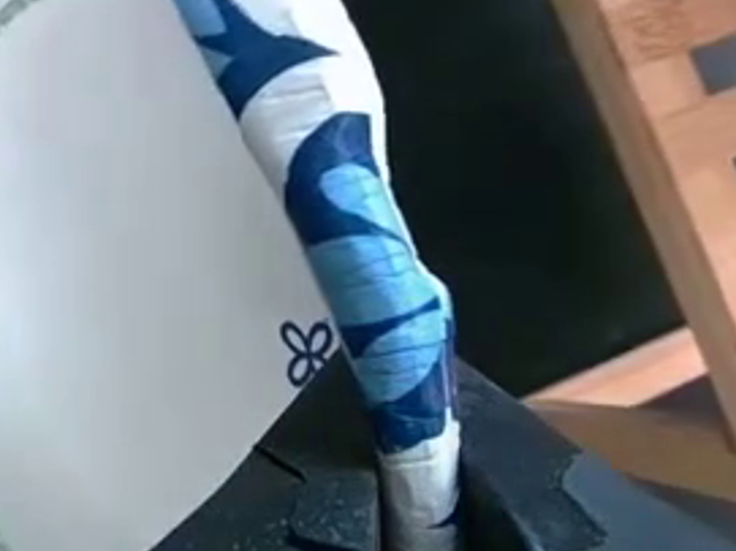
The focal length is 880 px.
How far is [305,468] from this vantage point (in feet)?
0.236

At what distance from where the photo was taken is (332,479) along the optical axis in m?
0.070

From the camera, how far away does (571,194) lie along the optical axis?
0.383 m

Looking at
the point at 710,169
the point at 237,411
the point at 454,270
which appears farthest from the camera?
the point at 454,270

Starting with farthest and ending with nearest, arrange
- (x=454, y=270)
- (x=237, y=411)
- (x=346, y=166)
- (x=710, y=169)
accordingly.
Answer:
(x=454, y=270) → (x=710, y=169) → (x=237, y=411) → (x=346, y=166)

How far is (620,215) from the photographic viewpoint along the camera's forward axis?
38.7cm

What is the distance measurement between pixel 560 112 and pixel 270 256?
277 millimetres

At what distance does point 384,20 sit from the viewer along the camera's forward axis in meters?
0.372

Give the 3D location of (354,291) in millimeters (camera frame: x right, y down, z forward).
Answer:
(-1, 1, 74)

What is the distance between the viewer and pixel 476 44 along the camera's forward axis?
380mm

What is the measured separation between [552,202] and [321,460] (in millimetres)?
321

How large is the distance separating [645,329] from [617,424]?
108 mm

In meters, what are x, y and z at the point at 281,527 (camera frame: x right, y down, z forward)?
(-0.006, 0.018, 0.063)

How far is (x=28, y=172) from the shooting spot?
154 mm

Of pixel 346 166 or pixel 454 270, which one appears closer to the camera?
pixel 346 166

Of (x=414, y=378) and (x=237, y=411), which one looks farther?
(x=237, y=411)

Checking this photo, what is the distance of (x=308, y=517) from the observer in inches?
2.52

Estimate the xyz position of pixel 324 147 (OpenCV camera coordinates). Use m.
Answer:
(-0.004, -0.011, 0.074)

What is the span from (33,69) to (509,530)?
120 millimetres

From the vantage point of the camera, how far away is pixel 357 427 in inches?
3.10

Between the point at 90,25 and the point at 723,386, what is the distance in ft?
0.535

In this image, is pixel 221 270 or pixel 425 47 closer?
pixel 221 270

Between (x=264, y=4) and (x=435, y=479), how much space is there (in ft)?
0.143
